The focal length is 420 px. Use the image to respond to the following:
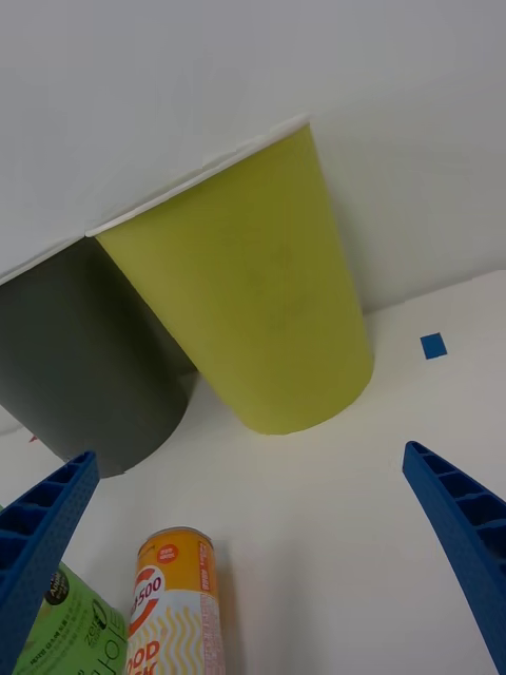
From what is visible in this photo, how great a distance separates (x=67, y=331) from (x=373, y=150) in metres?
0.342

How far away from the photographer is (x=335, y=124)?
39.9 cm

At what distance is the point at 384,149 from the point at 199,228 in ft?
0.788

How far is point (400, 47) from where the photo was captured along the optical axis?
36.2 centimetres

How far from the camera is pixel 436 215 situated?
0.434 metres

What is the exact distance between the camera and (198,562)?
0.835 ft

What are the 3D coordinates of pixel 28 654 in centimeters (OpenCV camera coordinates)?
(-11.9, 16.9, 22.0)

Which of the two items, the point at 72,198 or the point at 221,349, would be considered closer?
the point at 221,349

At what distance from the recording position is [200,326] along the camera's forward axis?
0.326 metres

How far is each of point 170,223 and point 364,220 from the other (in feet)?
0.826

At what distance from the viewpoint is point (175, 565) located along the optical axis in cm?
24.8

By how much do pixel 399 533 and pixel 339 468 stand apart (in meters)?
0.070

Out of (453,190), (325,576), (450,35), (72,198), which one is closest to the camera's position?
(325,576)

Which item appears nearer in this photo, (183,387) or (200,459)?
(200,459)

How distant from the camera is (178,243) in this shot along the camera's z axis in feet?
0.920

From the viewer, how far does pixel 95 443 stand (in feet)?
1.388

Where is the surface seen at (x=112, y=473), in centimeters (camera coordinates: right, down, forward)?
(-15.1, 14.6, 44.5)

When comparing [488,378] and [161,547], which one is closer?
[161,547]

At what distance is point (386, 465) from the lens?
303mm

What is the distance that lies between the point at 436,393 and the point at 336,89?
0.956 ft

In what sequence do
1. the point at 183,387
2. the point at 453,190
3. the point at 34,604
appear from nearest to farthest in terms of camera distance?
1. the point at 34,604
2. the point at 453,190
3. the point at 183,387

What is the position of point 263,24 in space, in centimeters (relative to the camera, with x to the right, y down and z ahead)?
(1.0, -27.8, 36.3)

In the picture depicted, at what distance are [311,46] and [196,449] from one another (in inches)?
15.58
